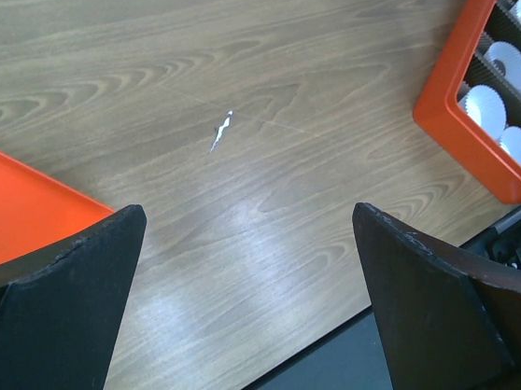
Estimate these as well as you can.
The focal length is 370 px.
**lateral delta fingertips to the box at (x=454, y=119)
Report lengths in m.**
Right: 0.237 m.

**How far away from the viewer does the small white scrap at (x=220, y=132) sit? Report lengths in m.**
0.358 m.

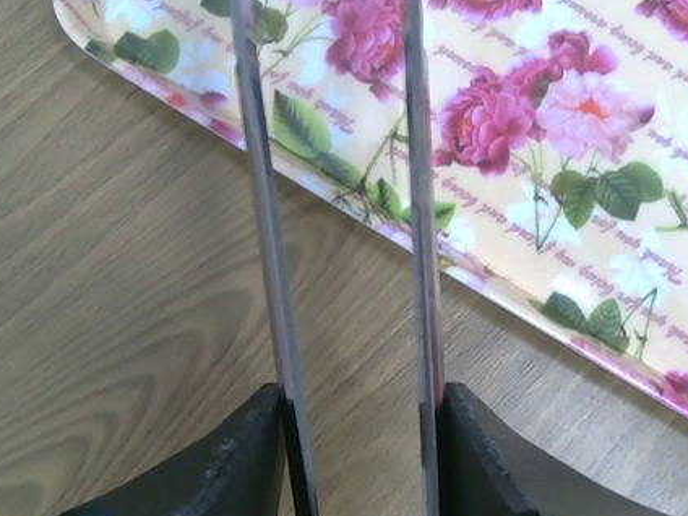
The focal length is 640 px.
**lateral delta fingertips to the floral tray at (x=625, y=141)
Report lengths in m.**
Right: 0.086 m.

**How far away from the viewer does the floral tray at (x=625, y=141) sit? Report lengths in m.**
0.208 m.

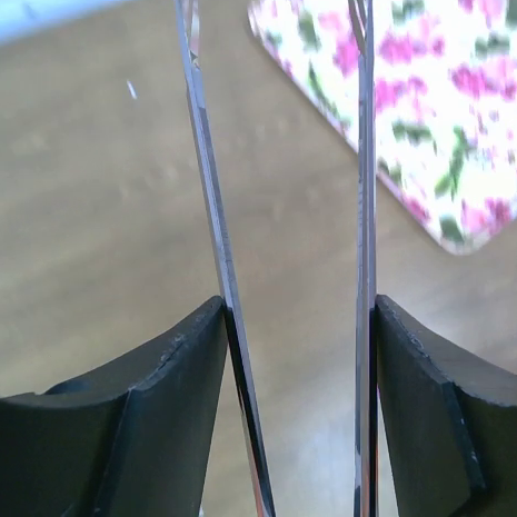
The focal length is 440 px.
**lateral delta fingertips to the floral tray at (x=467, y=107)
Report lengths in m.**
Right: 0.153 m.

**How far away from the viewer does the floral tray at (x=467, y=107) sit? Report lengths in m.**
0.395 m.

